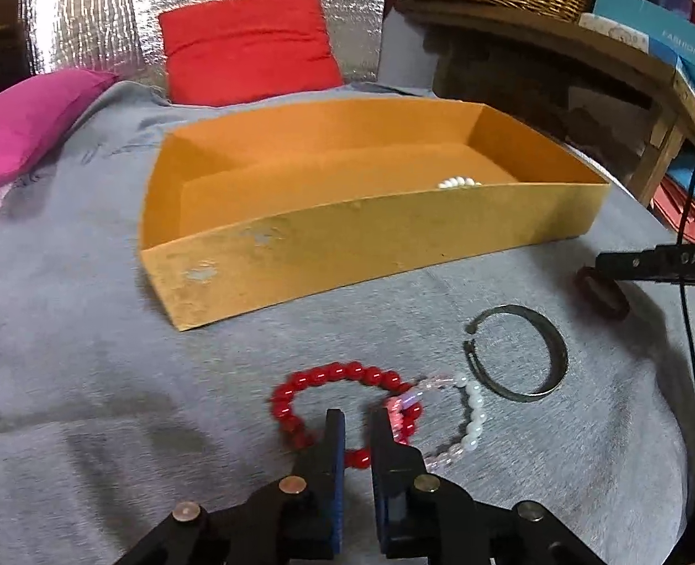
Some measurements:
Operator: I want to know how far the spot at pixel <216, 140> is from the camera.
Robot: 11.6 in from the camera.
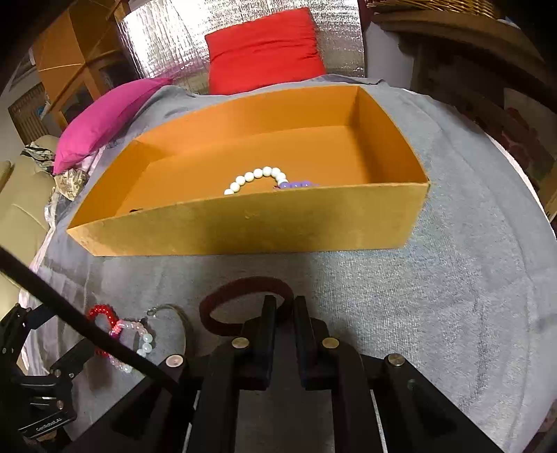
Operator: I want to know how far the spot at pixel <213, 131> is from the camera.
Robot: 10.6 in from the camera.
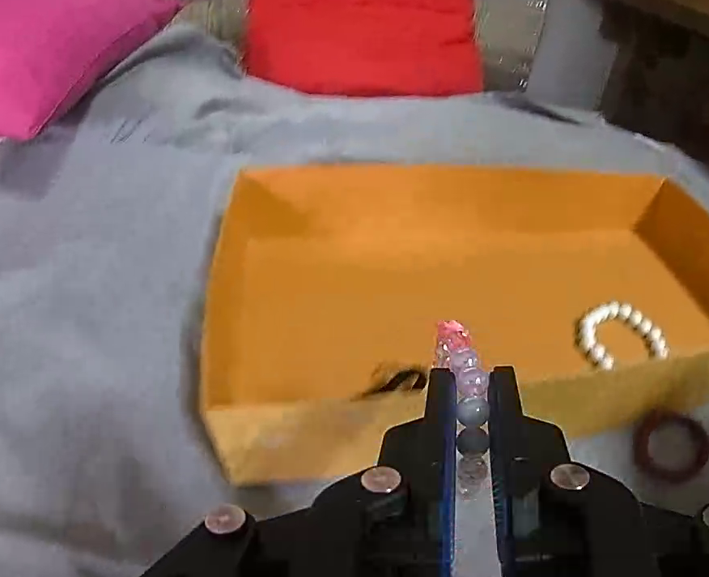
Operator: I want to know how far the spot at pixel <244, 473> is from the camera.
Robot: 8.6 in from the camera.
